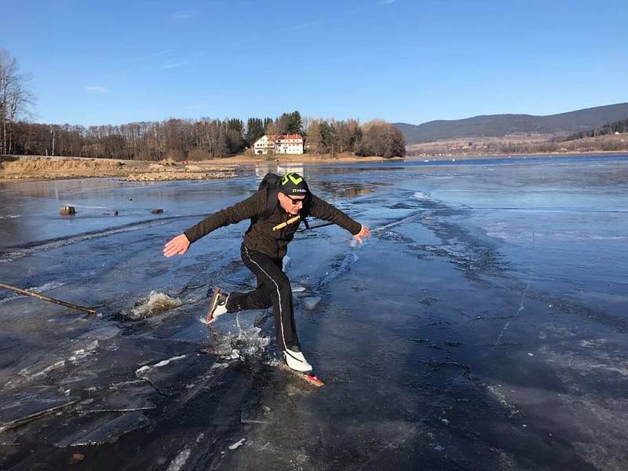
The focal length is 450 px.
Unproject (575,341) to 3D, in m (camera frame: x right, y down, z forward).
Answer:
(2.86, 1.16, 4.92)

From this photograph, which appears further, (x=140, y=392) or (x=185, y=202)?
(x=185, y=202)

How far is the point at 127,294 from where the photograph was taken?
6.90 meters

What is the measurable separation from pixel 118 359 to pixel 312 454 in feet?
8.43

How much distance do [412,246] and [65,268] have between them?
7308 mm

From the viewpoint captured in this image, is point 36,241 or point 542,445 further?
point 36,241

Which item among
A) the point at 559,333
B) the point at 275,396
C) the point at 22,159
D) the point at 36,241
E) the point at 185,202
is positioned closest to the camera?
the point at 275,396

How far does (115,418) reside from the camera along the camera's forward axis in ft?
11.7

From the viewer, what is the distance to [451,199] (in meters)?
20.5

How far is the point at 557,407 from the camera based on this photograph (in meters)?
3.63

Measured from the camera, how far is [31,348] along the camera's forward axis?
487 centimetres

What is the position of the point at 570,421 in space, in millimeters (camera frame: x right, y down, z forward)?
(1962, 1421, 3436)

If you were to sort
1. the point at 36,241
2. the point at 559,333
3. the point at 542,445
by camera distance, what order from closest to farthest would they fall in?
the point at 542,445, the point at 559,333, the point at 36,241

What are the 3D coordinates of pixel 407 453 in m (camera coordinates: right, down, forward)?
(0.64, 1.50, 3.09)

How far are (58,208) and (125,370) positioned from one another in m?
17.5

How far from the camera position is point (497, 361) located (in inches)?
176

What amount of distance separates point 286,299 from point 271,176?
123 centimetres

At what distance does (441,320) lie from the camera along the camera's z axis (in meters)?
5.64

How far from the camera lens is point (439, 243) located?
10.6m

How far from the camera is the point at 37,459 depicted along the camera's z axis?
303cm

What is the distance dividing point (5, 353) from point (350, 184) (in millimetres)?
28769

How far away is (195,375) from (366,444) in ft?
6.16

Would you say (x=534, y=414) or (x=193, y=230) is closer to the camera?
(x=534, y=414)
